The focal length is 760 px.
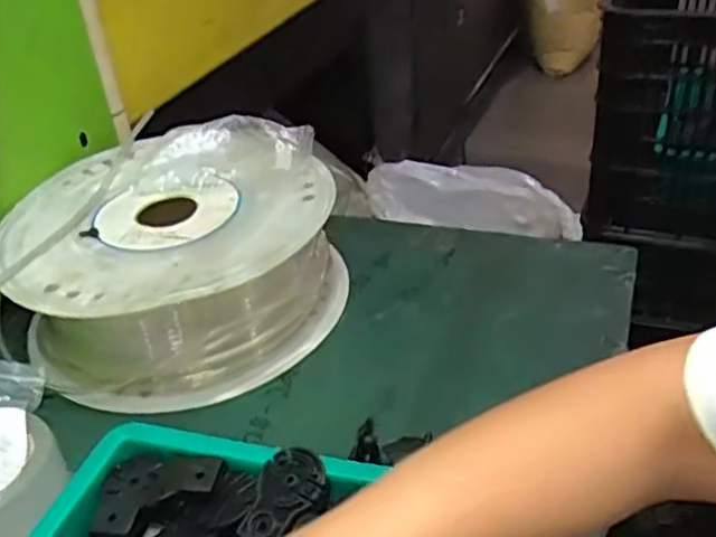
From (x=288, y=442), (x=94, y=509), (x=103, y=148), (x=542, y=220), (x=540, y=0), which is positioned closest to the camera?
(x=94, y=509)

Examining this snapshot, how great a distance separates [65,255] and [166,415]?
16.0 centimetres

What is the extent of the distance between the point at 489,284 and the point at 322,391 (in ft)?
0.617

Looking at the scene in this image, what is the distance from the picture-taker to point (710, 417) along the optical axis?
0.317m

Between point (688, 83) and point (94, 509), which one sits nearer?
point (94, 509)

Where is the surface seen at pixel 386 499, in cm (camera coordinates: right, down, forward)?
(1.2, 9.7, 31.9)

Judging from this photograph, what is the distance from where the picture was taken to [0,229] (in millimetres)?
680

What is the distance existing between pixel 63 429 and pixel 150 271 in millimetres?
153

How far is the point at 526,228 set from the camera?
1.637 meters

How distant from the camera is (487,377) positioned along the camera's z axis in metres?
0.645

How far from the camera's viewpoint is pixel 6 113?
779mm

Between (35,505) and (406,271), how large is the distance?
38.2 centimetres

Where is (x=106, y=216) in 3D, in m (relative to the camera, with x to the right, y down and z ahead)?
(-0.227, -0.047, 0.690)

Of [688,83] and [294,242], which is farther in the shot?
[688,83]

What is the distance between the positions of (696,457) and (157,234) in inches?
18.90

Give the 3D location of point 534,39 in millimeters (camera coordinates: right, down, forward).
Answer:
(639, -830, 2740)

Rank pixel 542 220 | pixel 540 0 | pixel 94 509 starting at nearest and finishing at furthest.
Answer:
pixel 94 509 < pixel 542 220 < pixel 540 0

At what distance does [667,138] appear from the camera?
36.22 inches

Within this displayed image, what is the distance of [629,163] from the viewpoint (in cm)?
94.8

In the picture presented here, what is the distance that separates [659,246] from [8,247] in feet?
2.504

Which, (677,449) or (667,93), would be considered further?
(667,93)

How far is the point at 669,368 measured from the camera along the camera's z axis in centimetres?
35.0

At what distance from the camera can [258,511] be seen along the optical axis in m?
0.452
